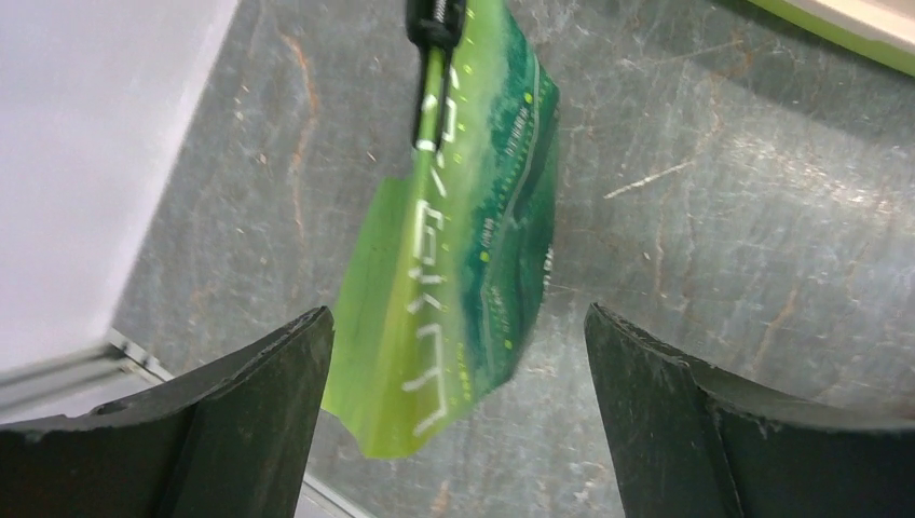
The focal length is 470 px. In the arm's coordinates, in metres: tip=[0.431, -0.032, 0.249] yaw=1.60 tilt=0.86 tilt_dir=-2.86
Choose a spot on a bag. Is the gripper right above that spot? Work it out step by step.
Bag: pixel (446, 280)
Spot straight below the gripper: (525, 277)
Gap right in the image ≈ -0.024 m
Gap up in the image ≈ 0.006 m
Image right, in the arm's axes = (cos(yaw), sin(yaw)) = (cos(1.60), sin(1.60)) = (-0.029, 1.000)
Image up, in the arm's axes = (-sin(yaw), cos(yaw)) = (-1.000, -0.029)
Move = gap right · image right + gap up · image up = -0.024 · (-0.029, 1.000) + 0.006 · (-1.000, -0.029) = (-0.005, -0.024) m
New position = tip + move = (0.431, -0.032) + (-0.005, -0.024) = (0.426, -0.056) m
Distance to move = √((-0.005)² + (-0.024)²) = 0.025 m
Lined up (within 0.02 m)? 0.025 ≥ 0.02, so no
